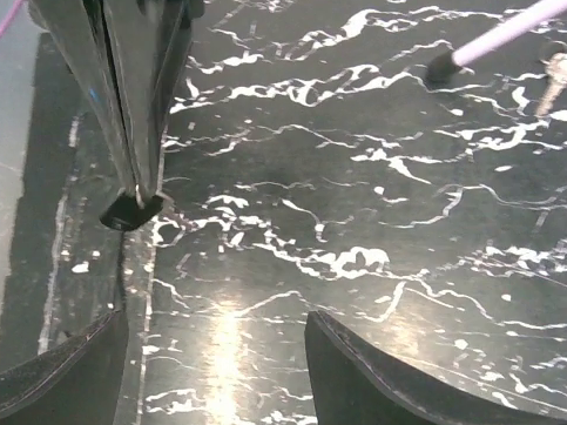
Input: whats the distance to the key at x=565, y=72 from the gripper fingers
(Unit: cm) No need to be exact. Spell it out.
Output: thirty-nine centimetres
